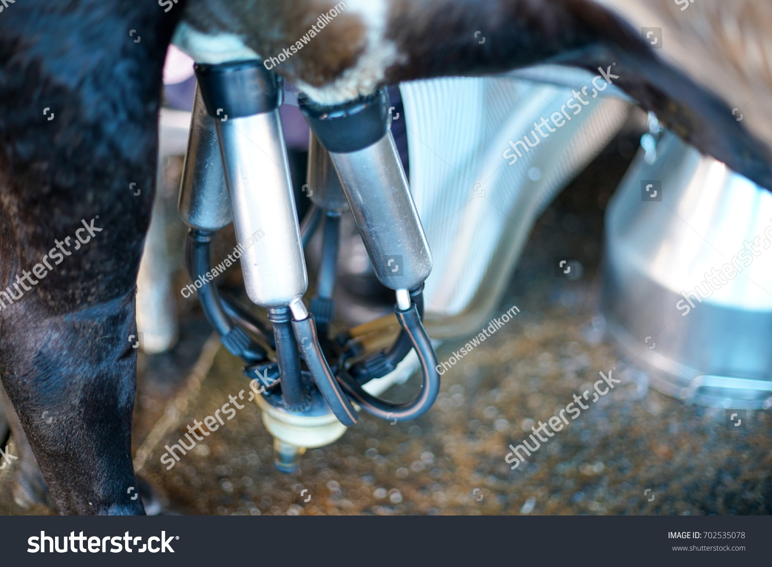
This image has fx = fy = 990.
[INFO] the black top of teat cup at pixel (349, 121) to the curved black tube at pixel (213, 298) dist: 8.7 inches
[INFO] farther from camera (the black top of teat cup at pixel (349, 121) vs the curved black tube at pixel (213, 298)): the curved black tube
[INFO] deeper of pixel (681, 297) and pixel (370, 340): pixel (681, 297)
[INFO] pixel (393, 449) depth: 42.8 inches
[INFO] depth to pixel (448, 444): 43.0 inches
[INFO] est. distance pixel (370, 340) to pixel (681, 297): 17.2 inches
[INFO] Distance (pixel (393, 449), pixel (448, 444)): 2.4 inches
